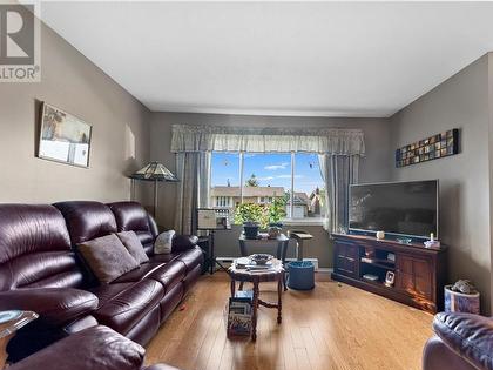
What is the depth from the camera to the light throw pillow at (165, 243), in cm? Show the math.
Edges: (165, 231), (165, 254)
True size across the line of sight ≈ 28.0 cm
Size in pixels = 254 − 231 = 23 px
Focal length ≈ 280 px
Depth = focal length × true size ÷ size in pixels = 280 × 28.0 ÷ 23 = 340.9 cm
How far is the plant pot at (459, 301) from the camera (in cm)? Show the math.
Edges: (444, 299), (479, 299)
True size across the line of sight ≈ 34.1 cm
Size in pixels = 479 − 444 = 35 px
Depth = focal length × true size ÷ size in pixels = 280 × 34.1 ÷ 35 = 272.8 cm
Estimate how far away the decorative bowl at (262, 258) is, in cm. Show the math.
Edges: (249, 257), (273, 257)
True size across the line of sight ≈ 24.3 cm
Size in pixels = 273 − 249 = 24 px
Depth = focal length × true size ÷ size in pixels = 280 × 24.3 ÷ 24 = 283.5 cm
